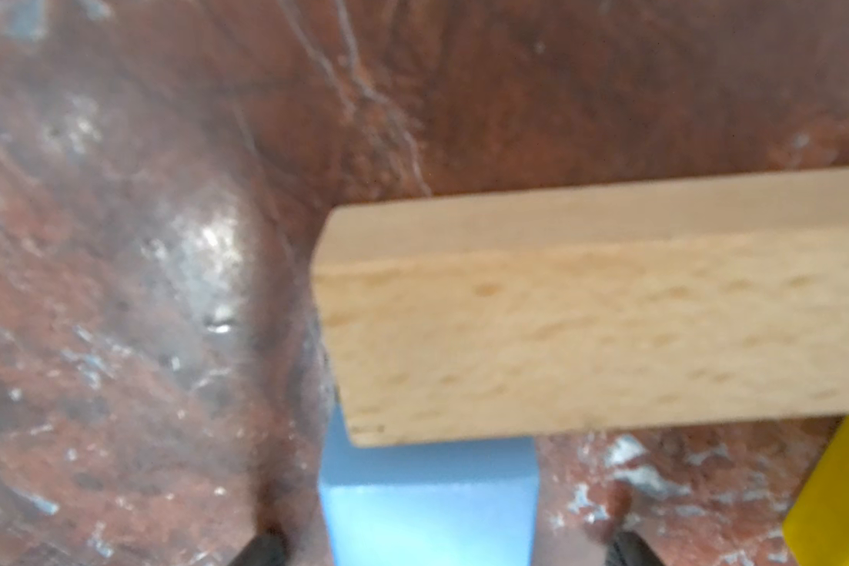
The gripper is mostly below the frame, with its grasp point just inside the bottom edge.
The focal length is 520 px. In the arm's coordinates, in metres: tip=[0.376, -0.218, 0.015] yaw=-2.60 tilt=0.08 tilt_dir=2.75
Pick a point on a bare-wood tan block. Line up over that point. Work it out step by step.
Bare-wood tan block: pixel (840, 291)
Where the gripper would land: (446, 561)
Error right in the picture ≈ 0.040 m
Error up in the picture ≈ 0.062 m
Picture right, in the arm's axes = (cos(yaw), sin(yaw)) = (cos(-2.60), sin(-2.60)) = (-0.857, -0.516)
Picture up, in the arm's axes = (-sin(yaw), cos(yaw)) = (0.516, -0.857)
Move = error right · picture right + error up · picture up = 0.040 · (-0.857, -0.516) + 0.062 · (0.516, -0.857) = (-0.002, -0.074) m
Target = tip + move = (0.376, -0.218) + (-0.002, -0.074) = (0.374, -0.292) m
Distance to move = √((-0.002)² + (-0.074)²) = 0.074 m
Lined up before the move (within 0.02 m)? 0.074 ≥ 0.02, so no
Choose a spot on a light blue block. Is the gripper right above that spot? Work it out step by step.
Light blue block: pixel (429, 509)
Where the gripper would land: (446, 561)
Error right in the picture ≈ -0.003 m
Error up in the picture ≈ 0.031 m
Picture right, in the arm's axes = (cos(yaw), sin(yaw)) = (cos(-2.60), sin(-2.60)) = (-0.857, -0.516)
Picture up, in the arm's axes = (-sin(yaw), cos(yaw)) = (0.516, -0.857)
Move = error right · picture right + error up · picture up = -0.003 · (-0.857, -0.516) + 0.031 · (0.516, -0.857) = (0.019, -0.025) m
Target = tip + move = (0.376, -0.218) + (0.019, -0.025) = (0.395, -0.243) m
Distance to move = √(0.019² + (-0.025)²) = 0.031 m
Lined up (within 0.02 m)? 0.031 ≥ 0.02, so no
